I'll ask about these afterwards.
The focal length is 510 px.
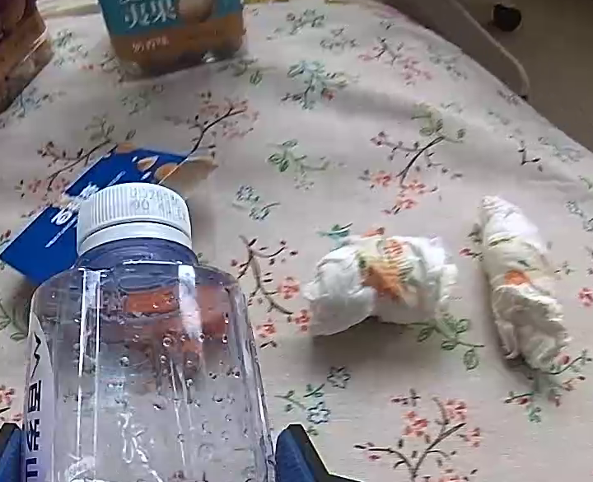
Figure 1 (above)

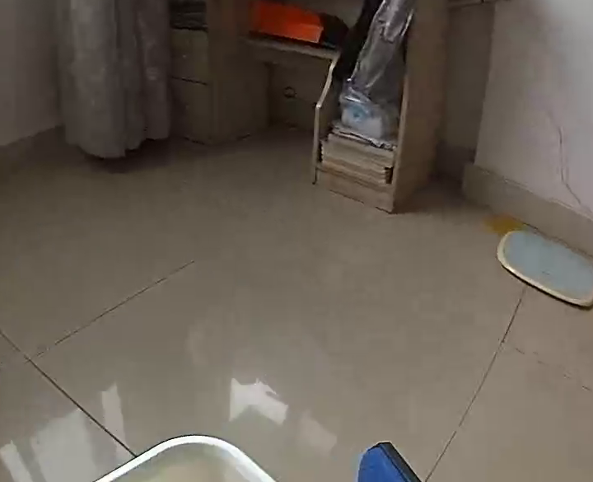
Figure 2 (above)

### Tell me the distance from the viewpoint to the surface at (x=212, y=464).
~332 mm

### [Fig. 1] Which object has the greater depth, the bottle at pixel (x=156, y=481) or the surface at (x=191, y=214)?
the surface at (x=191, y=214)

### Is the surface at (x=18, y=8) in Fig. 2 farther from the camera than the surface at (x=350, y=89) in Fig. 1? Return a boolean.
true

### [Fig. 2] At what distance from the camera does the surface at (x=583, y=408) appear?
~768 mm

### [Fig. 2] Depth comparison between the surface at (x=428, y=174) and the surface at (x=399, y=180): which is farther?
the surface at (x=428, y=174)

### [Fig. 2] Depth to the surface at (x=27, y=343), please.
~751 mm

